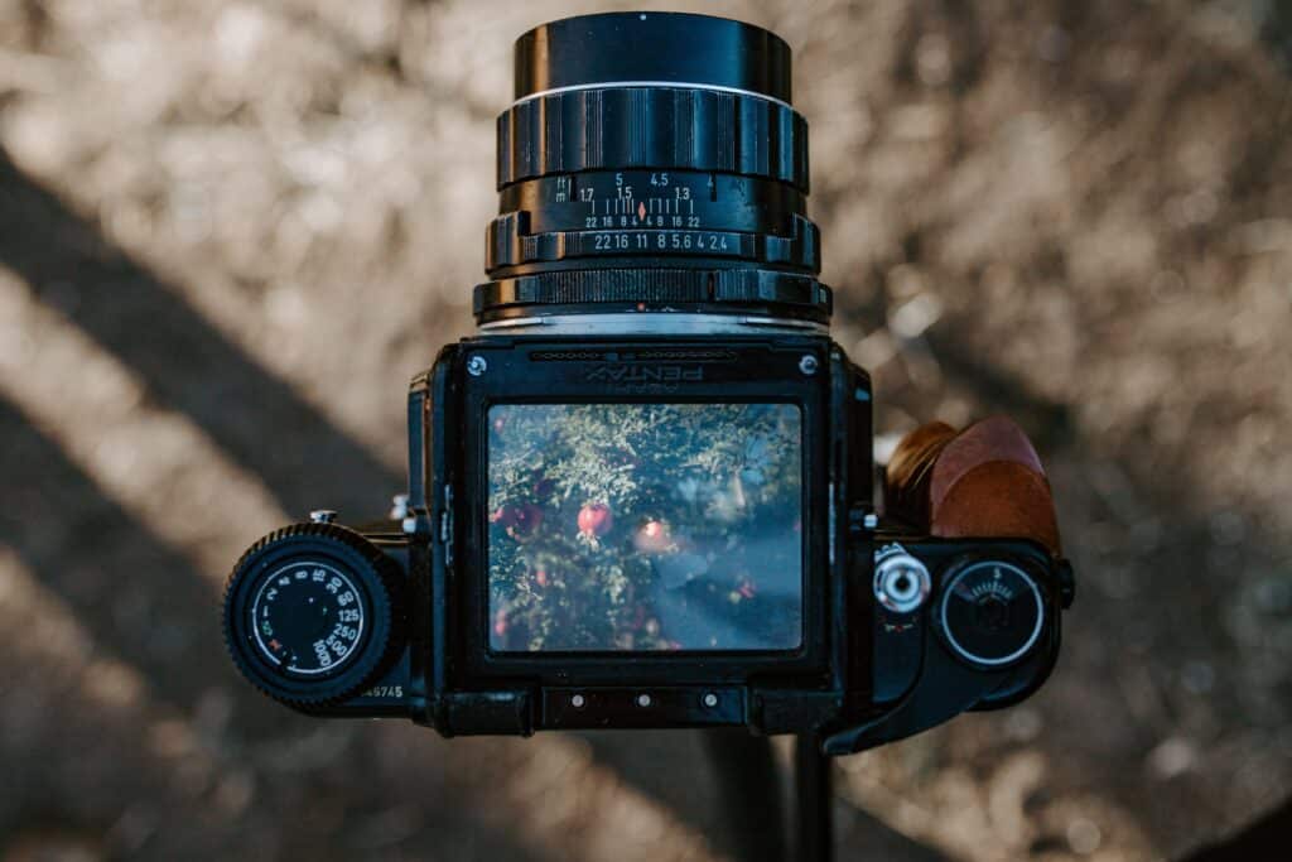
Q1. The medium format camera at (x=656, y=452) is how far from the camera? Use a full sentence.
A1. Measured from the camera, the medium format camera at (x=656, y=452) is 15.6 inches away.

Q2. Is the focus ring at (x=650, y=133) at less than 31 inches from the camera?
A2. yes

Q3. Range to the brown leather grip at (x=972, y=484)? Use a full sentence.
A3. The camera's distance to the brown leather grip at (x=972, y=484) comes out to 16.7 inches.

